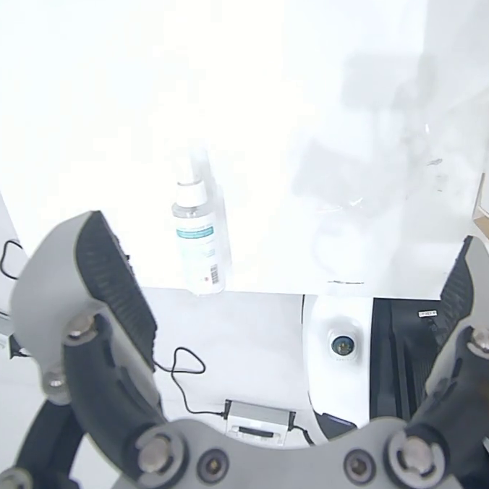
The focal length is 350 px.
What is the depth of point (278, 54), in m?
0.273
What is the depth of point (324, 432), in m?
0.910
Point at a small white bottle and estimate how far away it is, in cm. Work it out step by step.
Pixel: (195, 220)
Edge pixels: (183, 158), (208, 293)
Size in the image = √((208 - 183)² + (293 - 158)²) = 137 px
Real size ≈ 13.1 cm
Distance from the camera = focal length × real size / size in the image = 350 × 13.1 / 137 = 33.5 cm
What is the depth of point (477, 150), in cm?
29.2
